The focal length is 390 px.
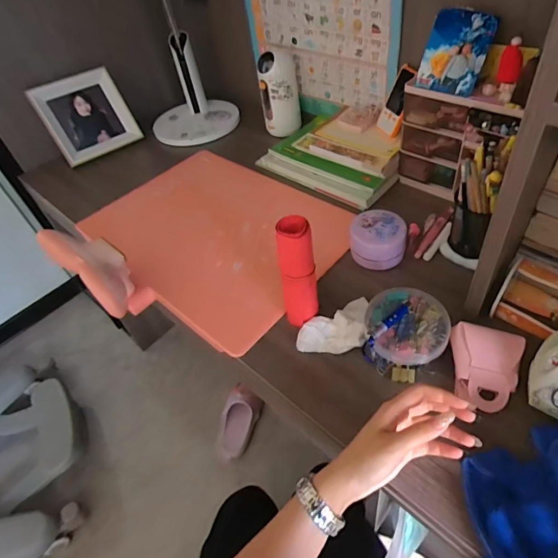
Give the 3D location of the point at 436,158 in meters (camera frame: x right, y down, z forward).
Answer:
(0.277, -0.212, 0.644)

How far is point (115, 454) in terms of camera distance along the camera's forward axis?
138.4 centimetres

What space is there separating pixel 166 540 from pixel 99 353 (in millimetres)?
703

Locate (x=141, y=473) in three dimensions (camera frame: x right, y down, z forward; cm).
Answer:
(-41.3, 58.4, 129.5)

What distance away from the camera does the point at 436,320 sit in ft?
1.503

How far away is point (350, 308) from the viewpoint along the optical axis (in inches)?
21.38

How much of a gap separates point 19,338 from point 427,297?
1739 mm

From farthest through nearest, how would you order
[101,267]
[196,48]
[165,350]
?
[165,350] → [196,48] → [101,267]

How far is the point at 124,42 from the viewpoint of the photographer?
973mm

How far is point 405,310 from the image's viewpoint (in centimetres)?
45.1

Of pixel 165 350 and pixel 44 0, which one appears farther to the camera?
pixel 165 350

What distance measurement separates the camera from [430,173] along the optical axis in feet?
2.184

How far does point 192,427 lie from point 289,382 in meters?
0.916

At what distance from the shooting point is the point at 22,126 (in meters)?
0.866

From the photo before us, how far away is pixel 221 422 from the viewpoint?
1.254 meters

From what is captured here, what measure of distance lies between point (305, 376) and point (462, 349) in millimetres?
187

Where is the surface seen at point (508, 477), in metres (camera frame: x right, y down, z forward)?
(0.222, 0.189, 0.380)

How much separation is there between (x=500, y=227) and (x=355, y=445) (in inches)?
10.15

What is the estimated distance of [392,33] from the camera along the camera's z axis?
2.099 ft

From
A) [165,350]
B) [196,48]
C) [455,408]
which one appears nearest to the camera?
[455,408]

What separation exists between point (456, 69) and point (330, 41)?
12.03 inches

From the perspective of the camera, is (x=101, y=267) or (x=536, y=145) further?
(x=101, y=267)

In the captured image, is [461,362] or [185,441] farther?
[185,441]
